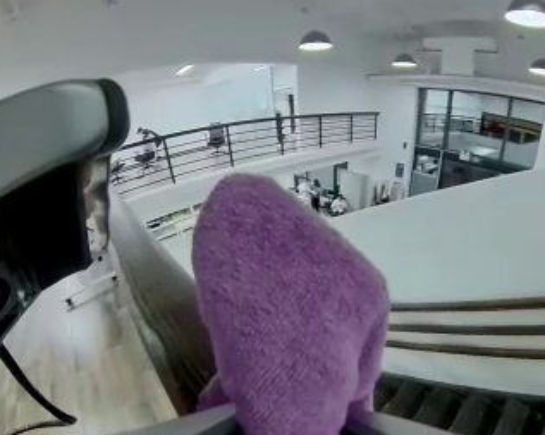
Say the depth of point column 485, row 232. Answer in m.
1.147 metres

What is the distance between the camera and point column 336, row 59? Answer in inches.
242.6 inches

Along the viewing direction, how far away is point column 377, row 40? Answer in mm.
6531 millimetres

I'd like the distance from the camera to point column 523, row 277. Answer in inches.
38.5 inches

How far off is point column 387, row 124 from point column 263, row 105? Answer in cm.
369.3 centimetres

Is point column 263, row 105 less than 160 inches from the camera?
No

